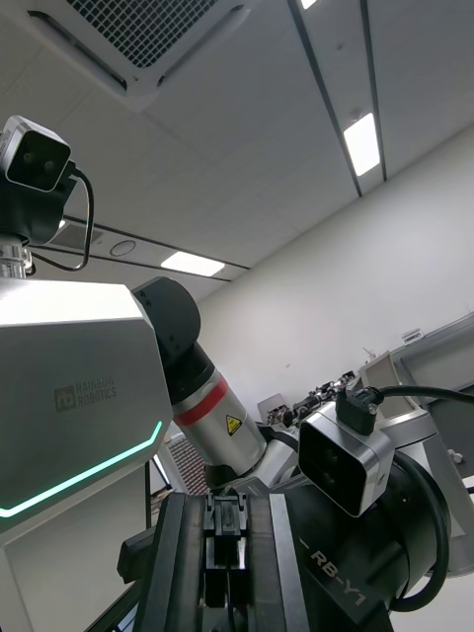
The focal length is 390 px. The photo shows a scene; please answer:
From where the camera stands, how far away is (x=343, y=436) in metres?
0.183

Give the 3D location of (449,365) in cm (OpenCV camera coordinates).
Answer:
(247.1, 55.3, 436.3)

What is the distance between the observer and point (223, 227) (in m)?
4.414

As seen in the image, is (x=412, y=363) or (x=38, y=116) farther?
(x=412, y=363)

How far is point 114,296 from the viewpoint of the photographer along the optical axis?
34.8cm

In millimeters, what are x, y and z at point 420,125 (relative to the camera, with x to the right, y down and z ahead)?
(2019, -2048, 4112)

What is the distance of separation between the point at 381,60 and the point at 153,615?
3758mm

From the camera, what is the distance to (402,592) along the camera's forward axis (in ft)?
0.711

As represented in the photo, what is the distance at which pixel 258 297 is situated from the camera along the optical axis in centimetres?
587.0

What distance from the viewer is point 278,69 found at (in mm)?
2585

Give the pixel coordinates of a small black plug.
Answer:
(226, 533)

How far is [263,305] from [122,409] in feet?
18.183

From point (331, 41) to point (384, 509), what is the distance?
3.155 metres

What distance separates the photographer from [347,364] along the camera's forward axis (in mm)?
5030

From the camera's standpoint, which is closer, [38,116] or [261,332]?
[38,116]

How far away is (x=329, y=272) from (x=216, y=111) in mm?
3085

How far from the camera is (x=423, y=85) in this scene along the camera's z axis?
3.479 metres

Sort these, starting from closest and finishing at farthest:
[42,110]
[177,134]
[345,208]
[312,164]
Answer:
[42,110]
[177,134]
[312,164]
[345,208]
